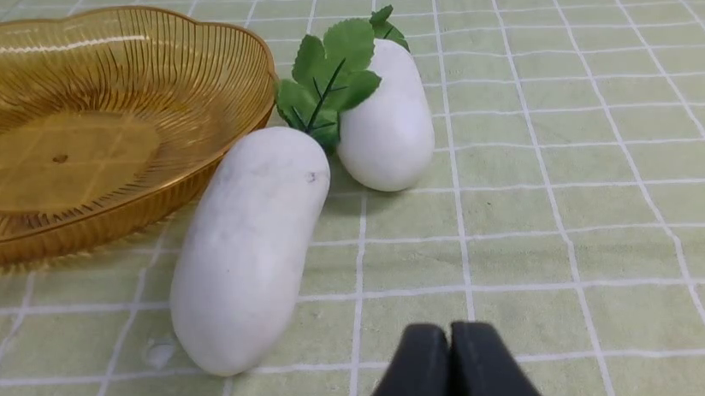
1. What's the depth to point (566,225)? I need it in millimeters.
~368 millimetres
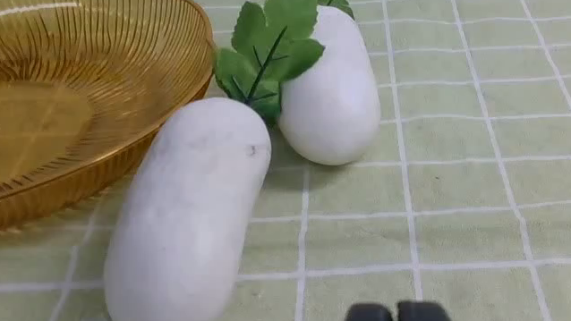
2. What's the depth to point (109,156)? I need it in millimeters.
~358 millimetres
